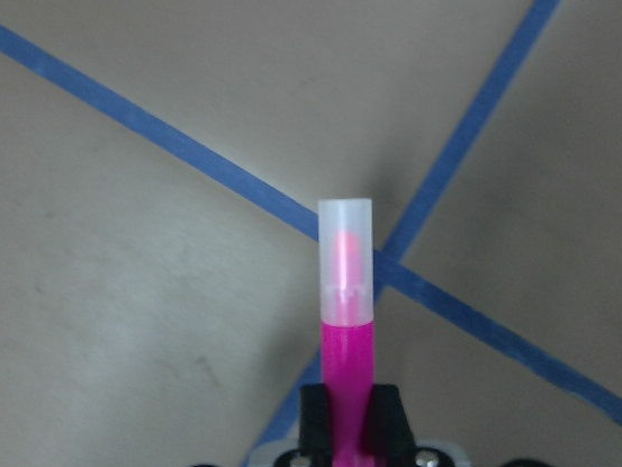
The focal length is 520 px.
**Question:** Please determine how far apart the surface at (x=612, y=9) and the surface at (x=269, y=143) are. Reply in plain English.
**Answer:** approx 6 inches

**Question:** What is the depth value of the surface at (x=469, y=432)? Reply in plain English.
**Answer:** Close to 9 inches.

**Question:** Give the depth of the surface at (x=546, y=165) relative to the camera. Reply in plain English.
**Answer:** Close to 9 inches.

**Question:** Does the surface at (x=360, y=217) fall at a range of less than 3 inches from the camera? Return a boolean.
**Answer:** false

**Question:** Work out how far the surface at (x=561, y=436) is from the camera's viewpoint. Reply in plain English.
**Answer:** I'd estimate 9 inches.

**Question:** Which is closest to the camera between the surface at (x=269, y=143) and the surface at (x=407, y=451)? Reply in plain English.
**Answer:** The surface at (x=407, y=451), it seems.

